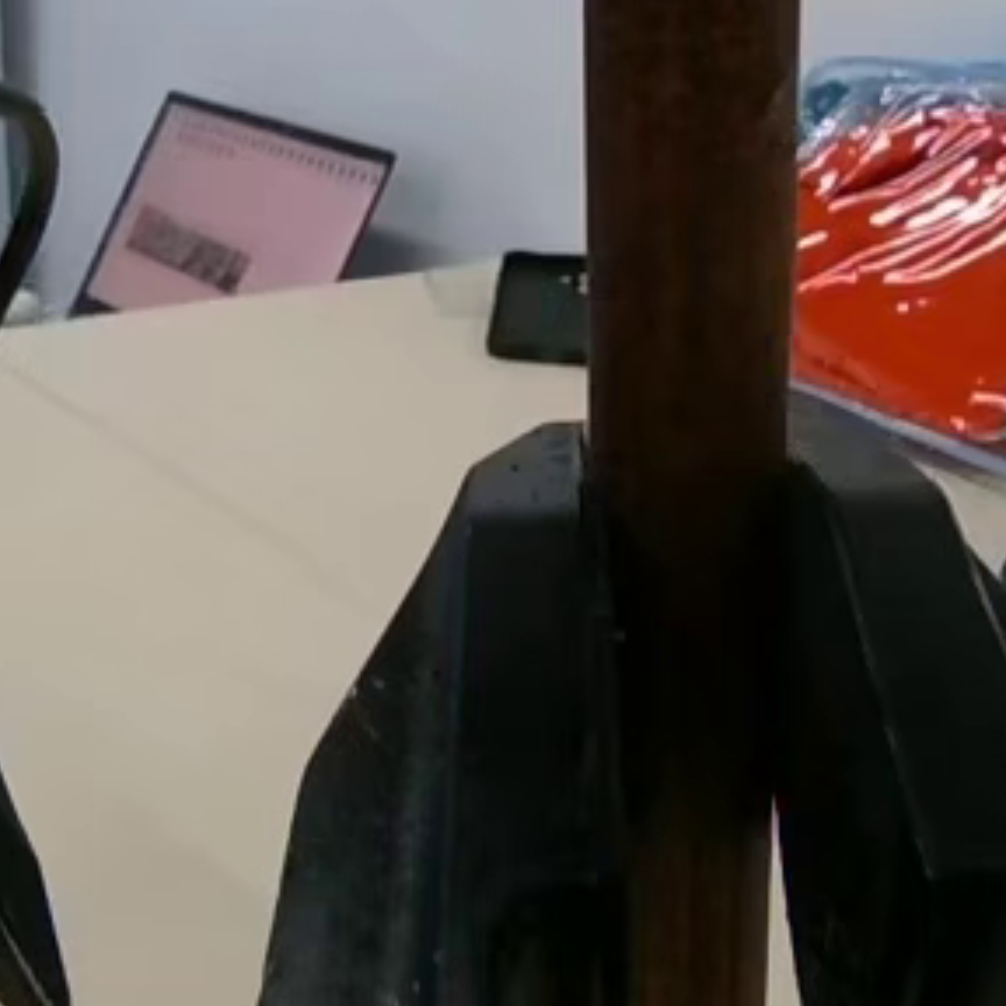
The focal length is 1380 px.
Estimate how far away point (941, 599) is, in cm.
7.1
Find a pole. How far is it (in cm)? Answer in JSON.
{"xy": [693, 197], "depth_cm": 7.6}
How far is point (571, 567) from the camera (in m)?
0.07
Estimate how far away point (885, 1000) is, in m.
0.06
